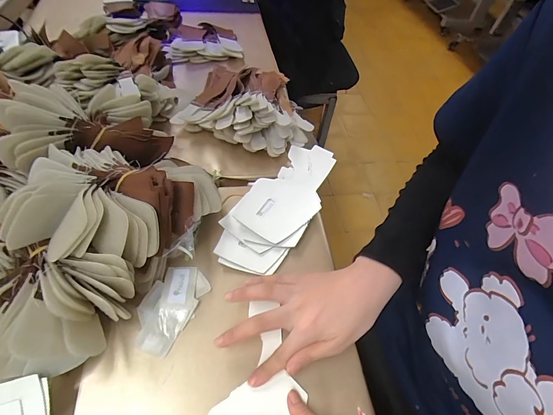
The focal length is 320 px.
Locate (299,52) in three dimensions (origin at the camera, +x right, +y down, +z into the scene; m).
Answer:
(0.071, -0.469, 0.960)

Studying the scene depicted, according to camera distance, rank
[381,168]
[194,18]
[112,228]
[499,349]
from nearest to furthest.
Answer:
[499,349]
[112,228]
[194,18]
[381,168]

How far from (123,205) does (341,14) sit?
0.882m

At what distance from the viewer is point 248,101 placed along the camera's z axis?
0.479 m

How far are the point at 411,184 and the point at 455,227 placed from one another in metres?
0.130

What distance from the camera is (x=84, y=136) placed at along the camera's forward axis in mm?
389

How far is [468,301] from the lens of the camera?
289mm

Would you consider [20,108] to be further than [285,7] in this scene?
No

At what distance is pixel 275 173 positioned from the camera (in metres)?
0.488

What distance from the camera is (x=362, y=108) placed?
1.834 meters

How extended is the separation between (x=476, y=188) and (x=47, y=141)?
445 millimetres

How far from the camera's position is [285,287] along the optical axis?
0.338 metres

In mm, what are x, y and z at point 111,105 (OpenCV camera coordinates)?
(-223, -138, 426)

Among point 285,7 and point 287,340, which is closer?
point 287,340

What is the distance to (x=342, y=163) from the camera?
1590 mm

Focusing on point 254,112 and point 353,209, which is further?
point 353,209

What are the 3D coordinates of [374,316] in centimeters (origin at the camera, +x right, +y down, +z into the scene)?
(9.8, 11.0, 31.8)

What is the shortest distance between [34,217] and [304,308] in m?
0.266

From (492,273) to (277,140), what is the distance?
0.334 m

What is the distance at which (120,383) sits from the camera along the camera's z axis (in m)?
0.305

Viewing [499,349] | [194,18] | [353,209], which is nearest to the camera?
[499,349]

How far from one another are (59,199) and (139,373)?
18.5 centimetres

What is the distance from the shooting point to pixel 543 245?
218 millimetres
